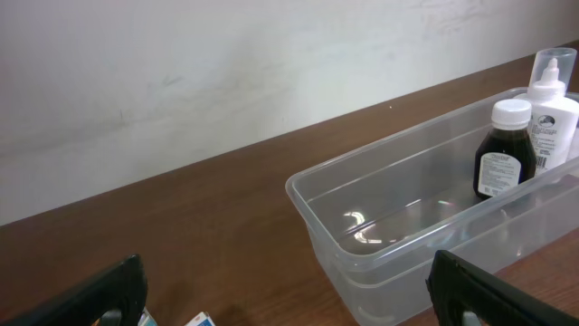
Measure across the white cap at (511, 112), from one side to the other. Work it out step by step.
True size ≈ 3.0 cm
Edges: (511, 99), (511, 129)
Apparent size = 129 − 99 = 30 px
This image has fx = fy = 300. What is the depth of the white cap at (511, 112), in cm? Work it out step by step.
Depth = focal length × true size / apparent size = 300 × 3.0 / 30 = 30.0 cm
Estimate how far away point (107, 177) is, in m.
0.582
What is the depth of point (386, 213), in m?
0.355
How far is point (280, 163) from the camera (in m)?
0.534
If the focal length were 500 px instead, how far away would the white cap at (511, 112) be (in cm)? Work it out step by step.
Depth = focal length × true size / apparent size = 500 × 3.0 / 30 = 50.0 cm
